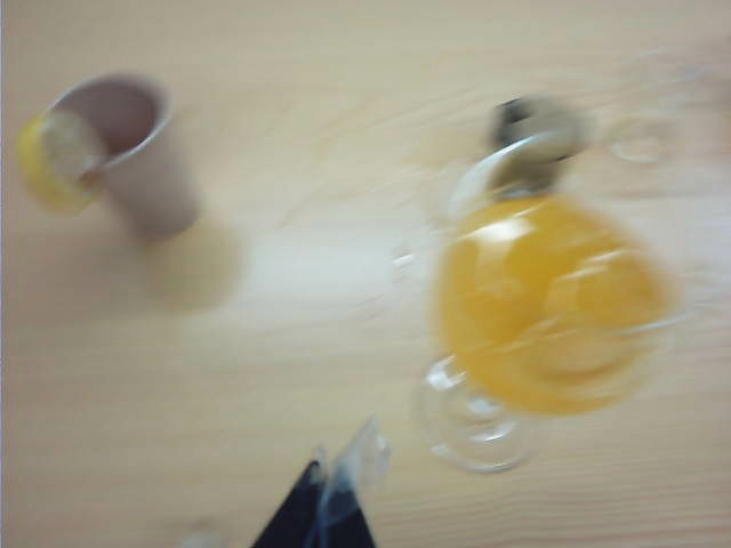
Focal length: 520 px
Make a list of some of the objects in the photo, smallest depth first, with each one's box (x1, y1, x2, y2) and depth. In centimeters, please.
lemon slice: [16, 110, 106, 213], 28.5 cm
pink cup: [51, 74, 200, 235], 31.0 cm
clear glass: [603, 42, 731, 164], 44.0 cm

